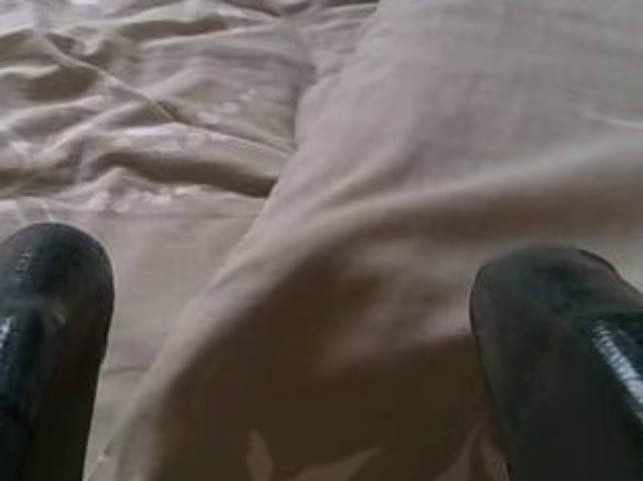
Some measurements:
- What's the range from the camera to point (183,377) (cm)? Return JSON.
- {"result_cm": 29.4}
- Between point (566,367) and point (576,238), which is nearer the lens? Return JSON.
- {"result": "point (566,367)"}
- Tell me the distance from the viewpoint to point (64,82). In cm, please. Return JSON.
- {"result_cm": 50.0}
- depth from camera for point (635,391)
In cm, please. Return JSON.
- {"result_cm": 7.0}
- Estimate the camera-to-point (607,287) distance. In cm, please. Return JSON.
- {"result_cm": 8.6}
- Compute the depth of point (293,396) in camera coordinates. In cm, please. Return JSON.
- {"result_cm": 29.8}
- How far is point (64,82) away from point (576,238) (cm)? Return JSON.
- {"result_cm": 33.4}
